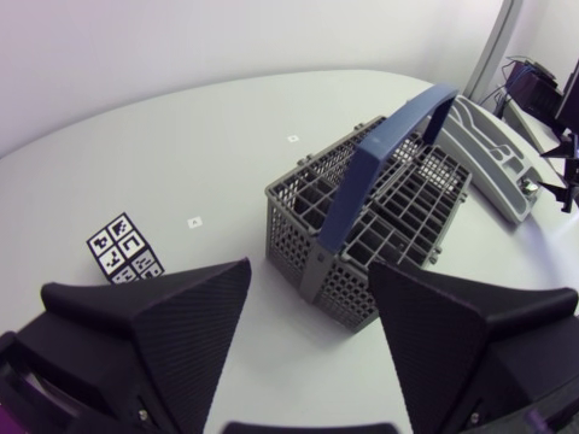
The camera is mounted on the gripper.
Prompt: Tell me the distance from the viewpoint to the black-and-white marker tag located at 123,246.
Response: Looks like 9.7 inches.

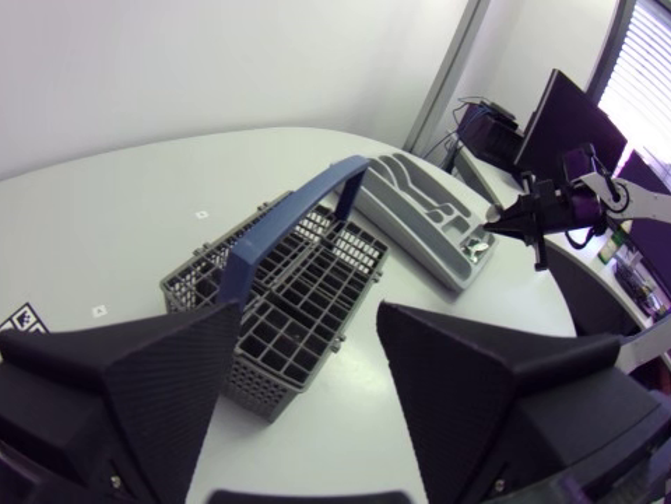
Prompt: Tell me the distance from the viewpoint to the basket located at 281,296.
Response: Looks like 10.9 inches.

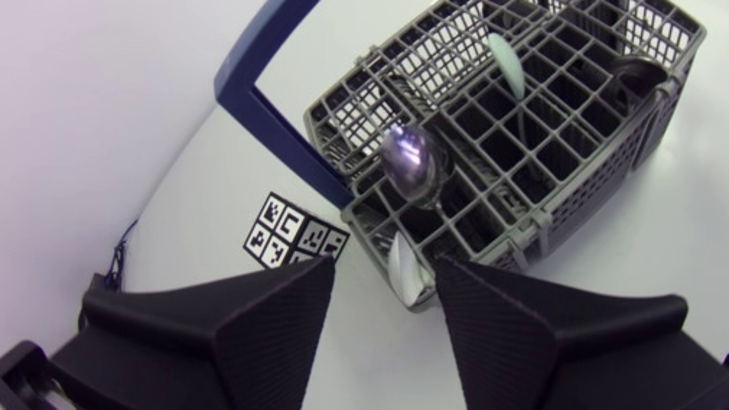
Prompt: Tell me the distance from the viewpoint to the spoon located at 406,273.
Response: Looks like 5.3 inches.

